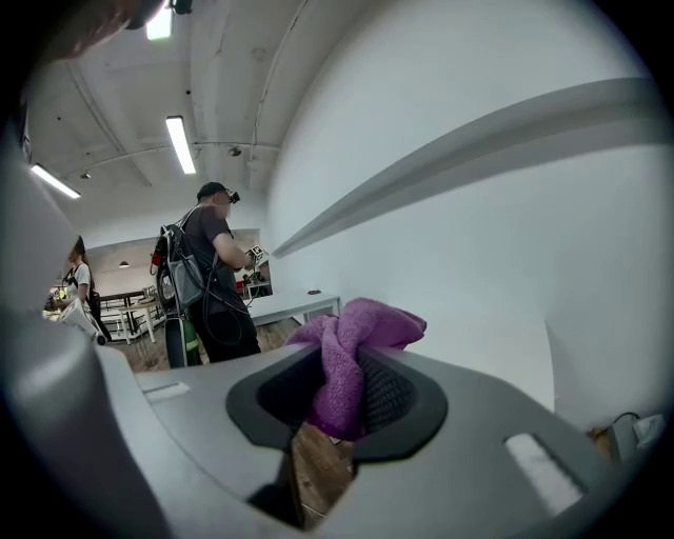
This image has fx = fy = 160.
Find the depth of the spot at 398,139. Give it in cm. around 57.3 centimetres
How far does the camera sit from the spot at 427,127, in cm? around 45.3 centimetres
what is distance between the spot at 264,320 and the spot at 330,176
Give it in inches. around 46.6 inches
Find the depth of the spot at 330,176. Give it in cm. around 106.7 centimetres
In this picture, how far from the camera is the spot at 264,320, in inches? around 44.0 inches
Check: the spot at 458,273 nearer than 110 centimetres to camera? yes
